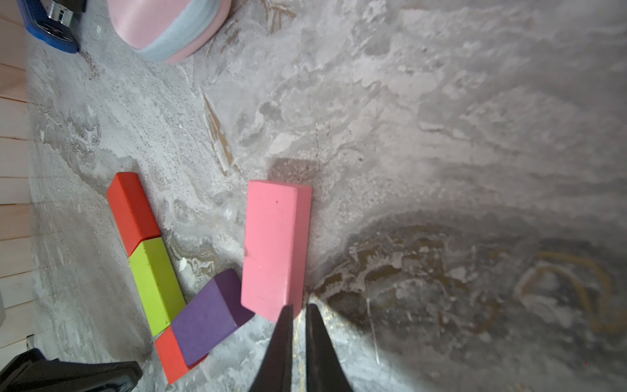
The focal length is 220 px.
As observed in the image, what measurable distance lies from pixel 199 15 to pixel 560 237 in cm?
16.7

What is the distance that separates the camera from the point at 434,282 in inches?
3.24

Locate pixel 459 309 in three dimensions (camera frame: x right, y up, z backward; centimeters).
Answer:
(5.7, -3.9, -7.9)

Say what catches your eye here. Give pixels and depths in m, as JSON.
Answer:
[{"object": "pink brick", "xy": [274, 244], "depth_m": 0.100}]

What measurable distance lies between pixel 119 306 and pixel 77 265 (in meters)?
0.121

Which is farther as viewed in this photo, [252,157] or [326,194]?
[252,157]

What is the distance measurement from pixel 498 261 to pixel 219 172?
5.49 inches

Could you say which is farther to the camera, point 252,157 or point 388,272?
point 252,157

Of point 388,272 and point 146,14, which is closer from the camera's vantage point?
point 388,272

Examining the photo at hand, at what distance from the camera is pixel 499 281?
0.073 metres

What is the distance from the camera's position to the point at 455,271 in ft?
0.259

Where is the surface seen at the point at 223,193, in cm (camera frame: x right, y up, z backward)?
(-4.9, 0.0, -13.8)

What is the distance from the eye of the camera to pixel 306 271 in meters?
0.110

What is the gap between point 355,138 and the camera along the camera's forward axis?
0.312ft

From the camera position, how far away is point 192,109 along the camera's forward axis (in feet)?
0.495

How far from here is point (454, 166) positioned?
78 millimetres

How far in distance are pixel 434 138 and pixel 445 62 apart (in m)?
0.025

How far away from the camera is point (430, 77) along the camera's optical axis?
8.0 centimetres
